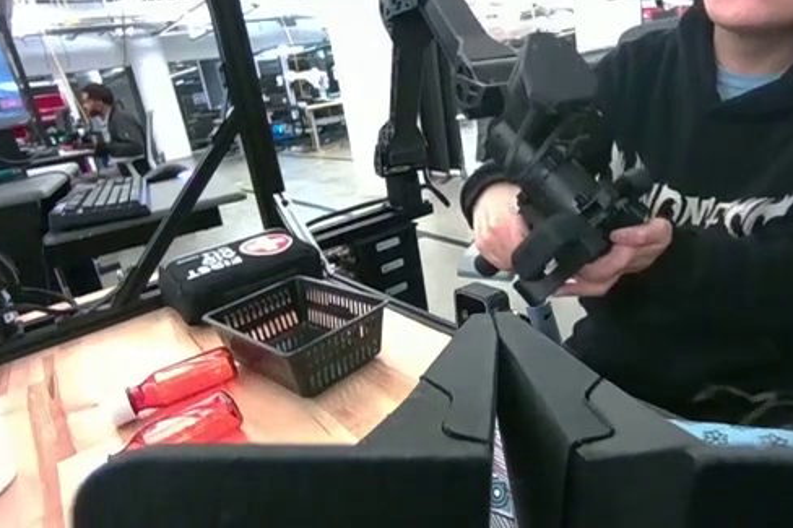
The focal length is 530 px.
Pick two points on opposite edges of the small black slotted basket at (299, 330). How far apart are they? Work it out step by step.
Physical size ≈ 15.0 cm
Opposite edges: (240, 363), (385, 301)
Size in the image = sqrt((385 - 240)^2 + (363 - 301)^2) = 158 px
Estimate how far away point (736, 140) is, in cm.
51.5
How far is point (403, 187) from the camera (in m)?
0.950
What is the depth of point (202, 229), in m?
1.021
